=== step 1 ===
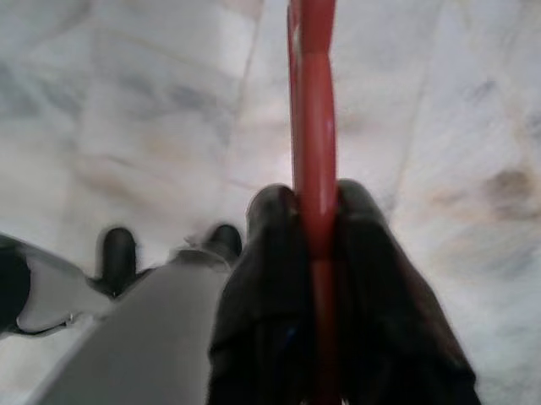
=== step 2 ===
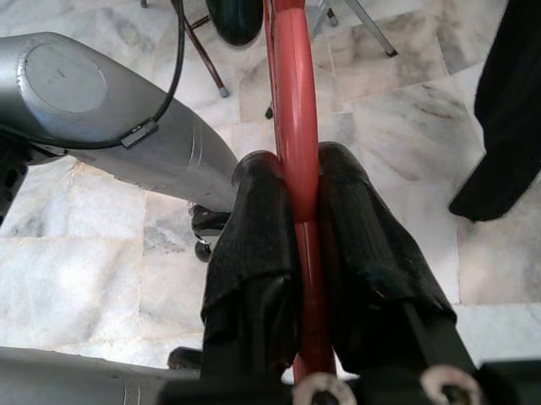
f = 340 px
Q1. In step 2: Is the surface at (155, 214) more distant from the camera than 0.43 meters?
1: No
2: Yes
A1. 2: Yes

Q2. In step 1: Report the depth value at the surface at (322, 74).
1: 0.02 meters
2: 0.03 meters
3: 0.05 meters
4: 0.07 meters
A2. 4: 0.07 meters

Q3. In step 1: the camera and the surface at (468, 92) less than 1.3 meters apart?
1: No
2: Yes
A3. 2: Yes

